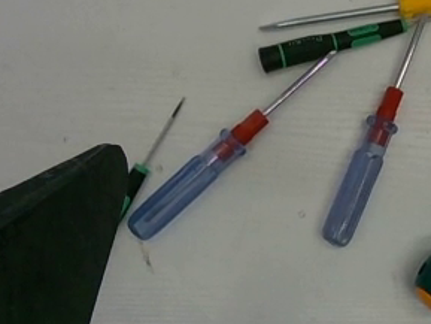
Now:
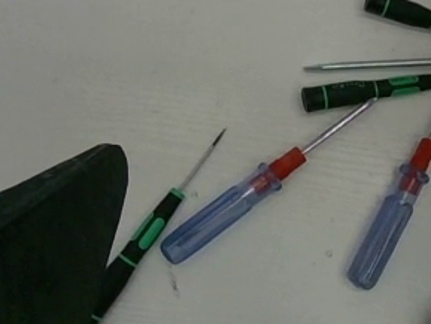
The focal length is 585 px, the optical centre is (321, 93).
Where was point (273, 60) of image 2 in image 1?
[227, 23]
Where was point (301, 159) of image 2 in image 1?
[264, 121]
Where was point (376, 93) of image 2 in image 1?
[335, 46]
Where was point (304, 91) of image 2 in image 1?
[261, 52]
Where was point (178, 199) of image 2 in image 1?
[142, 174]
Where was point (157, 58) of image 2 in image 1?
[107, 34]
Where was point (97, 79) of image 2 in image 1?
[48, 62]
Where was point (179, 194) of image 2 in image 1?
[143, 170]
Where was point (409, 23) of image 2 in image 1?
out of view
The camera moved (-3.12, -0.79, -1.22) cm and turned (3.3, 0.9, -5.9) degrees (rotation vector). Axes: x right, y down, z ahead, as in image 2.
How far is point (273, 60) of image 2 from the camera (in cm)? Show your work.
Match in image 1: (227, 23)
Lens distortion: small
Corrected for the turn = (227, 23) rotated by (-3.3, -0.9, 5.9) degrees = (224, 47)
Disparity in x = 224 − 273 = -49 px
Pixels from centre = 224 − 321 = -97 px
Depth = (focal length × move right − pixels from centre × move ahead) ÷ disparity = (585 × (-3.12) − (-97) × (-1.22)) ÷ (-49) = (-1825.2 − 118.34) ÷ (-49) = -1943.54 ÷ (-49) = 39.7 cm
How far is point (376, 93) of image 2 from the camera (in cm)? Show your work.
Match in image 1: (335, 46)
Lens distortion: small
Corrected for the turn = (335, 46) rotated by (-3.3, -0.9, 5.9) degrees = (329, 81)
Disparity in x = 329 − 376 = -47 px
Pixels from centre = 329 − 321 = 8 px
Depth = (focal length × move right − pixels from centre × move ahead) ÷ disparity = (585 × (-3.12) − 8 × (-1.22)) ÷ (-47) = (-1825.2 − (-9.76)) ÷ (-47) = -1815.44 ÷ (-47) = 38.6 cm
